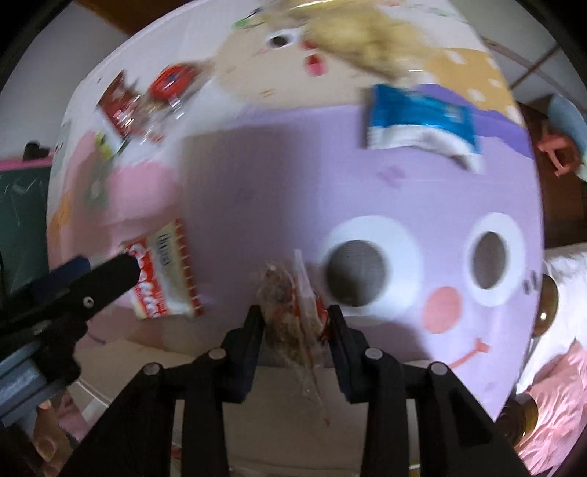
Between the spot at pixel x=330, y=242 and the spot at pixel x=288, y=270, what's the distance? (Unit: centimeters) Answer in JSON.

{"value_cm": 3.0}

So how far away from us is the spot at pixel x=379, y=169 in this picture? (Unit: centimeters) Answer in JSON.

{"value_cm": 12.0}

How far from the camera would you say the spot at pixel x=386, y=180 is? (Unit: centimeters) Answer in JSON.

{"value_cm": 11.9}

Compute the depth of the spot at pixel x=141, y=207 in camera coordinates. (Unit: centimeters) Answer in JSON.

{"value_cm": 15.1}

